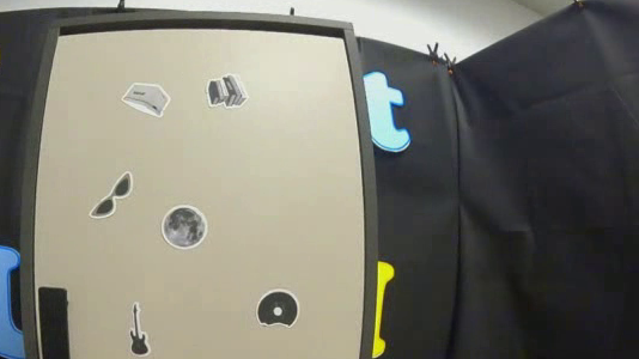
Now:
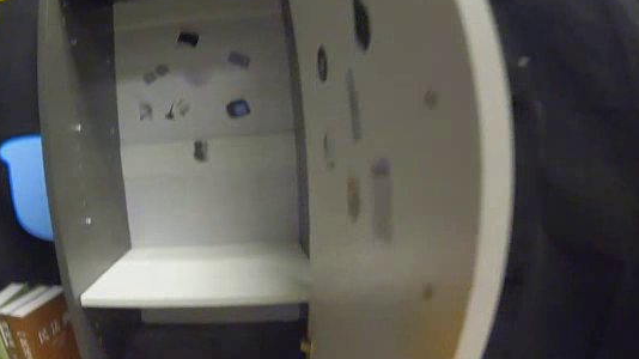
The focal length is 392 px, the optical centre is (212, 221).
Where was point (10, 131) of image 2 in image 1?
out of view
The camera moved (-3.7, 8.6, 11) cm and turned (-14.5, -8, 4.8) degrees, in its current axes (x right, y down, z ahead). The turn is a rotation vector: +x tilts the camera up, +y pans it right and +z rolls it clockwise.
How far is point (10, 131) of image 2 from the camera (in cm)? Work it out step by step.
Match in image 1: out of view, so can't triangulate
Depth by eye ~ 87.1 cm
